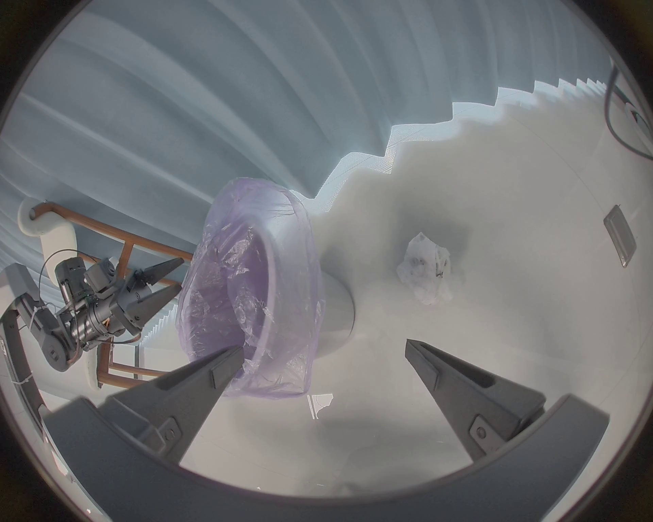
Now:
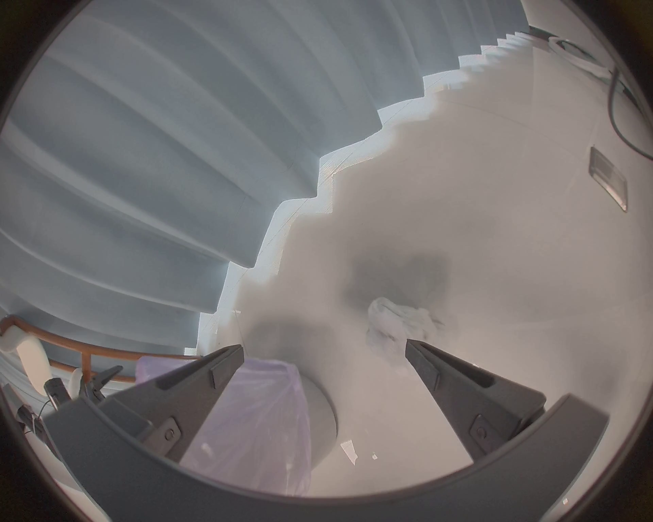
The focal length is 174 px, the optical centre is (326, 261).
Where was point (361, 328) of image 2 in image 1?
[394, 260]
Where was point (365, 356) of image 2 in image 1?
[391, 281]
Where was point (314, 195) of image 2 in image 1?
[382, 155]
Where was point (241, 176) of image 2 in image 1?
[327, 121]
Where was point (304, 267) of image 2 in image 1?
[358, 208]
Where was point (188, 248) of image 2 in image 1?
[258, 168]
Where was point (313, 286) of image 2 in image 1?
[363, 223]
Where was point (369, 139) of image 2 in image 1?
[438, 123]
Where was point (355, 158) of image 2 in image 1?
[422, 136]
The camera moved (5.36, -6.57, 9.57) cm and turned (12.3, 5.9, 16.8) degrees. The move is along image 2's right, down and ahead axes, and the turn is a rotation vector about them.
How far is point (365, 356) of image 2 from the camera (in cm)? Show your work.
Match in image 1: (391, 281)
Lens distortion: too large to triangulate
Estimated depth ≈ 24.1 cm
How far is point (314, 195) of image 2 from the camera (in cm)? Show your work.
Match in image 1: (382, 155)
Lens distortion: too large to triangulate
Estimated depth ≈ 37.5 cm
